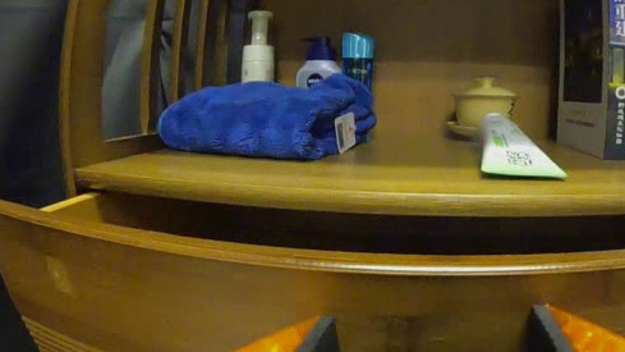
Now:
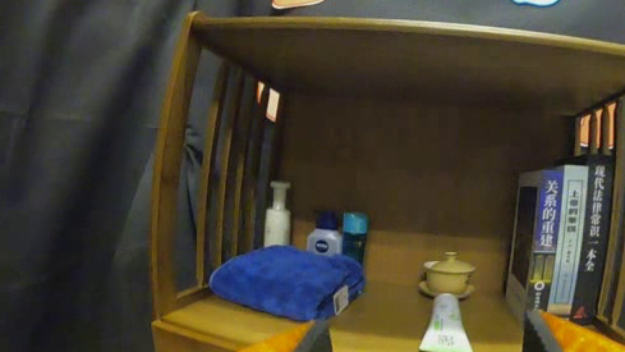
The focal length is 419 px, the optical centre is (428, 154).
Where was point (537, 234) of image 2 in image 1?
[609, 23]
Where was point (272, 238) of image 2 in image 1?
[251, 77]
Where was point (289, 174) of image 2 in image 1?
[271, 7]
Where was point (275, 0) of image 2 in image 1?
out of view
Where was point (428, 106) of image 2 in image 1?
out of view
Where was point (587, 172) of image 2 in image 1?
out of view
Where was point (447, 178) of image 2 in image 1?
out of view
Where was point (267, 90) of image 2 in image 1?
out of view
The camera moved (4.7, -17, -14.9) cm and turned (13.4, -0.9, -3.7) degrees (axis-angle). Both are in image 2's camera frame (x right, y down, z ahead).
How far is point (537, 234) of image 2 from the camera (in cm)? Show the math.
In image 1: (609, 23)
Lens distortion: too large to triangulate
Estimated depth ≈ 54.1 cm
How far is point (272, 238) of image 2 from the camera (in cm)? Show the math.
In image 1: (251, 77)
Lens distortion: too large to triangulate
Estimated depth ≈ 68.4 cm
